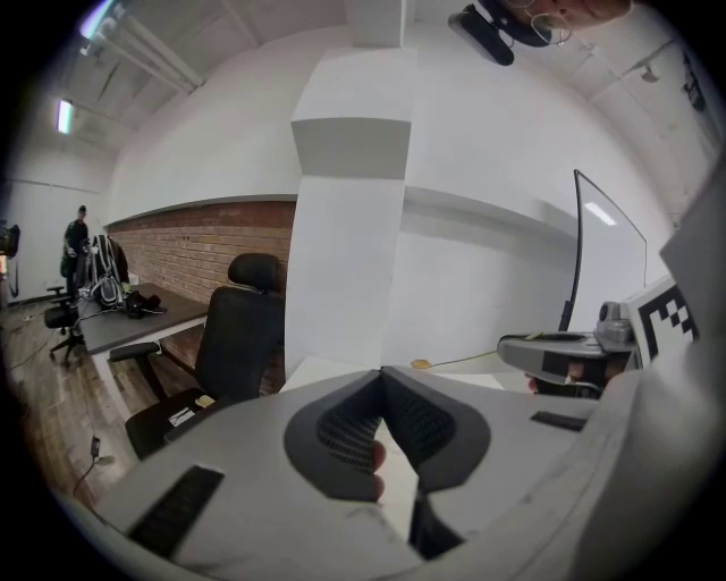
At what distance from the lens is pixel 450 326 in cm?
62.3

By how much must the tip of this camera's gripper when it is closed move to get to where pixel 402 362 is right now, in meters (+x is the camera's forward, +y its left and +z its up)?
(0.540, -0.134, -0.239)

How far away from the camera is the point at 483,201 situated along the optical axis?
1.565 feet

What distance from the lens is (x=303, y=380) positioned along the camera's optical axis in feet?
1.475

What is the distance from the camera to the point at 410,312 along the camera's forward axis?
24.43 inches

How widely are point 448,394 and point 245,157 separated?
3.110ft

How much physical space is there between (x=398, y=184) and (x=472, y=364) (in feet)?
2.490

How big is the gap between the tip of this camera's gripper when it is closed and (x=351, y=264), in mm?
437

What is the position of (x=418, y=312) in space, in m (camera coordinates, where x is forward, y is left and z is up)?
(0.620, -0.191, -0.085)

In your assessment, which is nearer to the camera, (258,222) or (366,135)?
(366,135)

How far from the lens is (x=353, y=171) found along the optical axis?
1.487 ft

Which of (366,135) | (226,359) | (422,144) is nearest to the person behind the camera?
(366,135)

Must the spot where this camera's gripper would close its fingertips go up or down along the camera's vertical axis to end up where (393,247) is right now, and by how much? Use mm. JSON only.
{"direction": "up", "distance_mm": 182}

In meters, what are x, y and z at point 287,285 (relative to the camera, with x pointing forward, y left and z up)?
(0.540, 0.264, 0.015)

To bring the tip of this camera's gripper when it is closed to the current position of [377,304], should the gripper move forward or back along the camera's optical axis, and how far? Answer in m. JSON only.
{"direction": "forward", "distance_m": 0.429}

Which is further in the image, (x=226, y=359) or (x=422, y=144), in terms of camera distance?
(x=226, y=359)

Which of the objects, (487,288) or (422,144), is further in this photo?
(487,288)

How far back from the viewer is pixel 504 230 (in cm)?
55.9

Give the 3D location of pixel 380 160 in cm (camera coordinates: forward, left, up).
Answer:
(41.4, -3.9, 36.4)

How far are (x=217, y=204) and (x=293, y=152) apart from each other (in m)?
0.472

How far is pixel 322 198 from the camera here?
494 millimetres

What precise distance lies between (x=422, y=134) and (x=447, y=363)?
87.4 centimetres

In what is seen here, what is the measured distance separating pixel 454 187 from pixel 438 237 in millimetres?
180

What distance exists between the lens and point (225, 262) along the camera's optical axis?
0.680 metres

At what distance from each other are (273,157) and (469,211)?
0.784 m

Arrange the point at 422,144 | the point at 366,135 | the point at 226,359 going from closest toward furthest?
the point at 366,135
the point at 422,144
the point at 226,359

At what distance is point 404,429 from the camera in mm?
81
